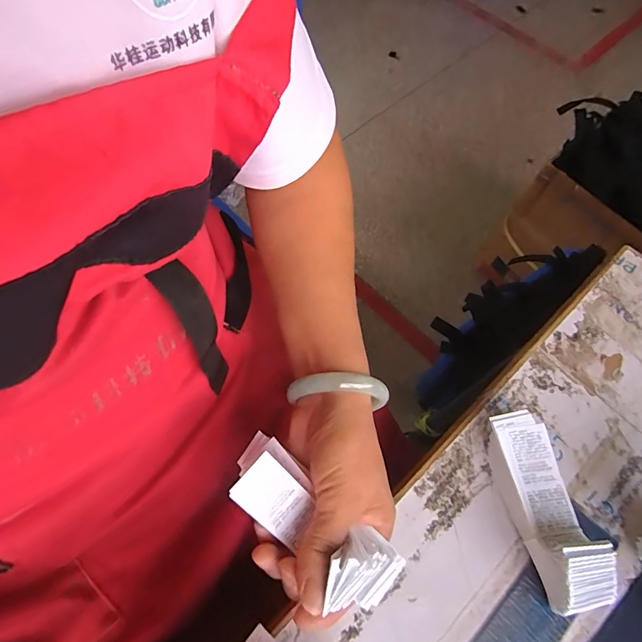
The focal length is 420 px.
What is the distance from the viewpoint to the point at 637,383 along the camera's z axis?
0.352 m

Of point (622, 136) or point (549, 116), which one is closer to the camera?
point (622, 136)

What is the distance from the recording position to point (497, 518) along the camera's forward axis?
0.987ft

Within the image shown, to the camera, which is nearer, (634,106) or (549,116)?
(634,106)

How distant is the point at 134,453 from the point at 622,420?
1.201ft

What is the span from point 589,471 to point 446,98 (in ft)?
5.228

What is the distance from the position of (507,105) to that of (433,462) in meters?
1.623

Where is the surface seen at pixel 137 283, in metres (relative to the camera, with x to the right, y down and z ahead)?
(-0.105, -0.021, 0.236)

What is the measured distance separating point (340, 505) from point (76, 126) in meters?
0.220

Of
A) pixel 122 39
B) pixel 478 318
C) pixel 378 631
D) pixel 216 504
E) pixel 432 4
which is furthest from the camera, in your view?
pixel 432 4

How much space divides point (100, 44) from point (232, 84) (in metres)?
0.064

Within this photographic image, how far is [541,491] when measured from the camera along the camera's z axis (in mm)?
288

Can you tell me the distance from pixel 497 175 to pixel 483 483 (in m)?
1.346

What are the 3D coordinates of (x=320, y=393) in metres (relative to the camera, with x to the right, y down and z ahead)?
(-0.001, 0.048, 0.274)

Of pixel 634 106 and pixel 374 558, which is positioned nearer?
pixel 374 558

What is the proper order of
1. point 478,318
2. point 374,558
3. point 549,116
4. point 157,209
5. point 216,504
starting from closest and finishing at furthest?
point 157,209, point 374,558, point 216,504, point 478,318, point 549,116

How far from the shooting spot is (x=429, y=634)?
26.4 centimetres

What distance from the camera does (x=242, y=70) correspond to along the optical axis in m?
0.208

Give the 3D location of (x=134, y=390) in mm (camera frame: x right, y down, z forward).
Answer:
(-112, 42, 247)

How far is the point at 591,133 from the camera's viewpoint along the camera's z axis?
0.983m

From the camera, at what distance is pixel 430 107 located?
1.559m

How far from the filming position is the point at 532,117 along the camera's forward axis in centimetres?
150.5

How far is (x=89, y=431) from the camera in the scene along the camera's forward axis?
9.18 inches
